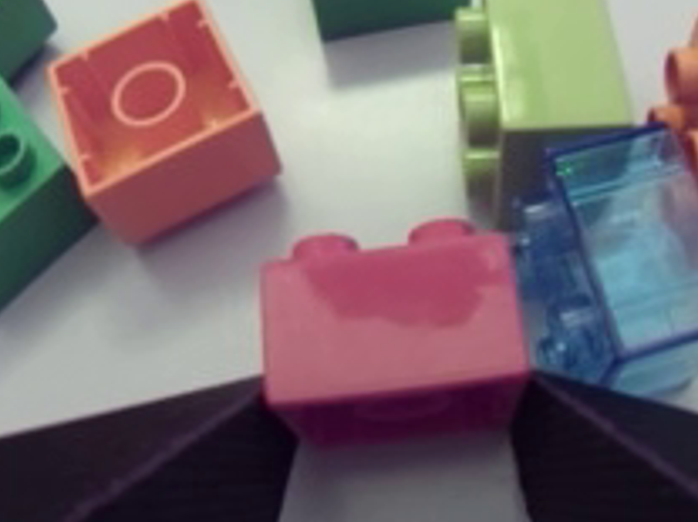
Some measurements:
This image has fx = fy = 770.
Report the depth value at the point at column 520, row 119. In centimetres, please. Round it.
10

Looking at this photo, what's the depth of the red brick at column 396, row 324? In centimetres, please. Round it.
10

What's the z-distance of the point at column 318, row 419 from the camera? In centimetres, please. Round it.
10

